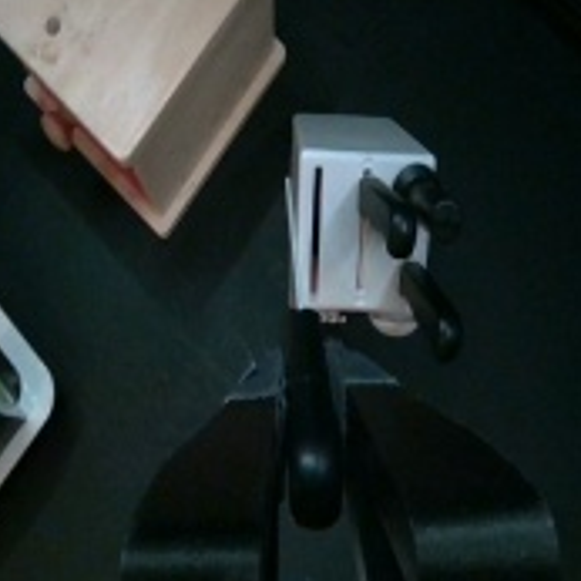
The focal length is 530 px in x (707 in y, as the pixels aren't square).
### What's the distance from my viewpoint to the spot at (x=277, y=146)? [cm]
42.0 centimeters.

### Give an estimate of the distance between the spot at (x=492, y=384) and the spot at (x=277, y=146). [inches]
8.3 inches.

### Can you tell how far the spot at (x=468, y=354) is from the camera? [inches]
15.4 inches.

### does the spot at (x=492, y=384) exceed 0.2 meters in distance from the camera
Yes.

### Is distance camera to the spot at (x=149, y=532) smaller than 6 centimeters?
No.

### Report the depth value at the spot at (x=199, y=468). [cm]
8.7 centimeters.

